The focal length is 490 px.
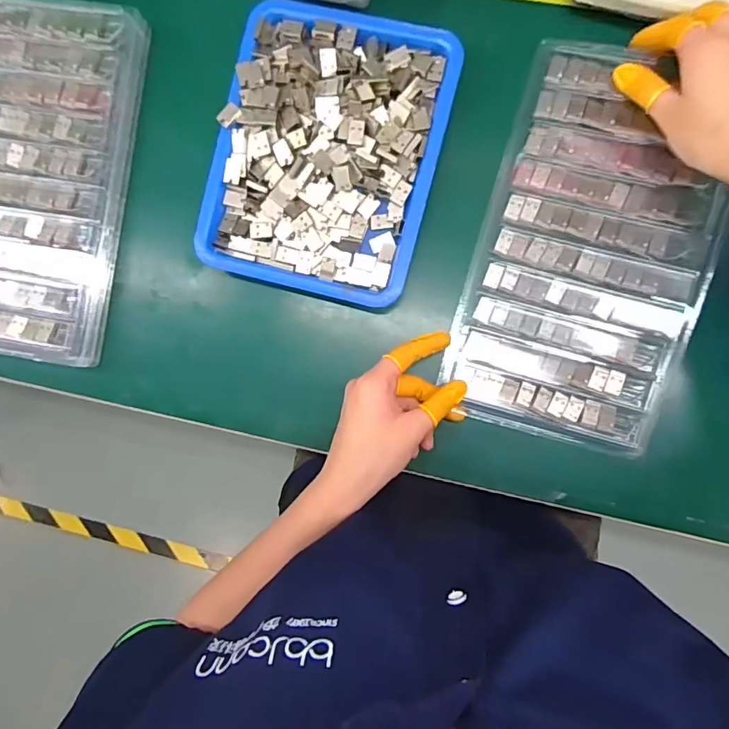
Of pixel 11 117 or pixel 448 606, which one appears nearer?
pixel 448 606

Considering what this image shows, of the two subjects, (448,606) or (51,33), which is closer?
(448,606)

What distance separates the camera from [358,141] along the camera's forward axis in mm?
386

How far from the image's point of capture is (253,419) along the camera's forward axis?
0.422 m

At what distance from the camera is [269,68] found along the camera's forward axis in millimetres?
388

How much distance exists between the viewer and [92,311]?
0.414 metres

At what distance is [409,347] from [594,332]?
14.7 centimetres

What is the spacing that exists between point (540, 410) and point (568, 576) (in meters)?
0.131

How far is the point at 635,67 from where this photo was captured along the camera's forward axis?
361 millimetres

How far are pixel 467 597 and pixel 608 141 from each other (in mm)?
350

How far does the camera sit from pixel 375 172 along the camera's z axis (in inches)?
15.44

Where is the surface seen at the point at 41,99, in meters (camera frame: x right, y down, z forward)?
(-0.269, -0.221, 0.410)

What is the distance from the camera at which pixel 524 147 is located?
0.394m

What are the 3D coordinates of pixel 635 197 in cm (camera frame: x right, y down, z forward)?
(20.9, -12.8, 38.6)

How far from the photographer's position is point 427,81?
1.273 ft

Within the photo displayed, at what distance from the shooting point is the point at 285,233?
1.308ft

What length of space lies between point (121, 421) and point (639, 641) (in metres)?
1.504

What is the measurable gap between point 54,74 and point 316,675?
0.486m

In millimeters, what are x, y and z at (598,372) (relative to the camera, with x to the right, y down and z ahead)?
(183, 7, 387)

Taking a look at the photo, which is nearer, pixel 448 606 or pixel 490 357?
pixel 448 606

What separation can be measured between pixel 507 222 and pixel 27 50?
0.426 metres
